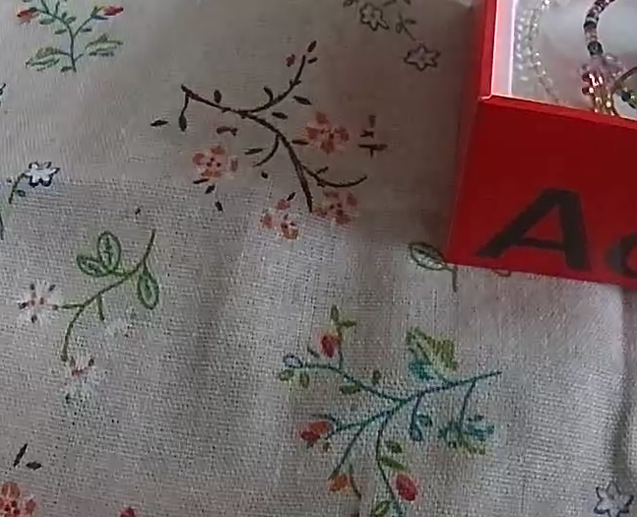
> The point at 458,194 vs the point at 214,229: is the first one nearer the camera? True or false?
True
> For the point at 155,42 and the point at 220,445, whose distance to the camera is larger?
The point at 155,42
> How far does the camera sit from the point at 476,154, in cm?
13.2 cm
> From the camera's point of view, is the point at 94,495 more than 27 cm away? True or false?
False
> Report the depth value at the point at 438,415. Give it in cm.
15.0 cm
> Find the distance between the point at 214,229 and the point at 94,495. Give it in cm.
6.5 cm
